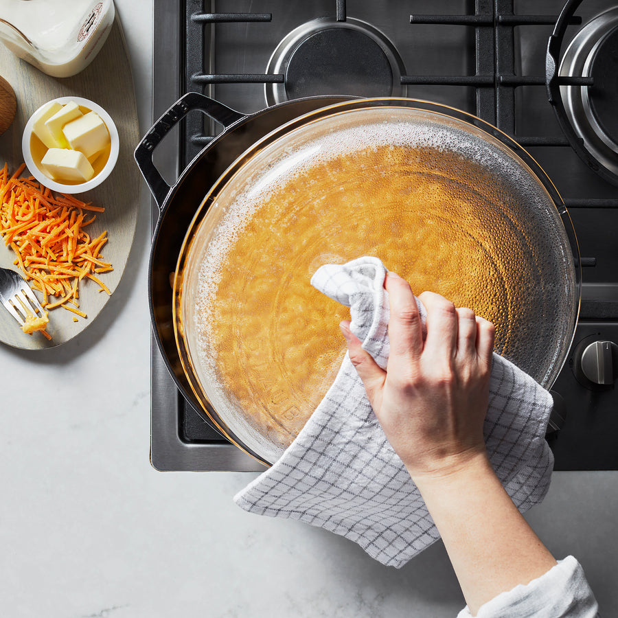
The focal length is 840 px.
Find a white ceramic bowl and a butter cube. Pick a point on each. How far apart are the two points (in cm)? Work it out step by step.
White ceramic bowl: pixel (36, 150), depth ≈ 70.0 cm
Butter cube: pixel (67, 165), depth ≈ 68.0 cm
Offset across the image ≈ 3.5 cm
Depth offset = 70.0 − 68.0 = 2.0 cm
Distance = √(offset across the image² + depth offset²) = √(3.5² + 2.0²) = 4.0 cm
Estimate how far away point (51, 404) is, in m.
0.756
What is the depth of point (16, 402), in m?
0.756
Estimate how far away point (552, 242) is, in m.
0.522
